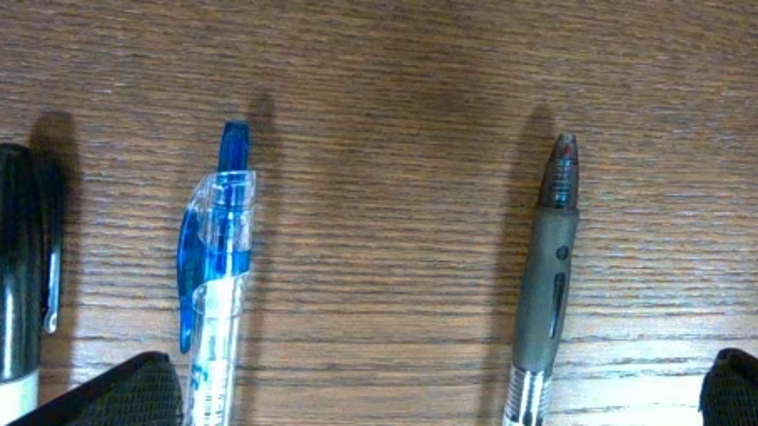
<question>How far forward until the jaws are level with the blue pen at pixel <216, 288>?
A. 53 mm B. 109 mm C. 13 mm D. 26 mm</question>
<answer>D.</answer>
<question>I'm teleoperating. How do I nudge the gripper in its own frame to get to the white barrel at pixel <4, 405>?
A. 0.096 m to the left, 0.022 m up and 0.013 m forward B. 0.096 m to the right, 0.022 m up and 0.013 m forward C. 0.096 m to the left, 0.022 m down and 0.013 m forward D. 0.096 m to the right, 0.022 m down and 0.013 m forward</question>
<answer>C.</answer>
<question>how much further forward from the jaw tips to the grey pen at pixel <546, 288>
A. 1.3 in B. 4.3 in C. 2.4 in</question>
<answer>A.</answer>
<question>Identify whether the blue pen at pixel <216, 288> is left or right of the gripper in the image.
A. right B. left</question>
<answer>B.</answer>
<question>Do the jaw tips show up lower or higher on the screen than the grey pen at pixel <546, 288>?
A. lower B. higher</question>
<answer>A.</answer>
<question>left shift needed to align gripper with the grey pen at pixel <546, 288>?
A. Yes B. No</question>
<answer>B.</answer>
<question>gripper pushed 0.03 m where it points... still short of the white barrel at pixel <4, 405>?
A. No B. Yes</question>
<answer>A.</answer>
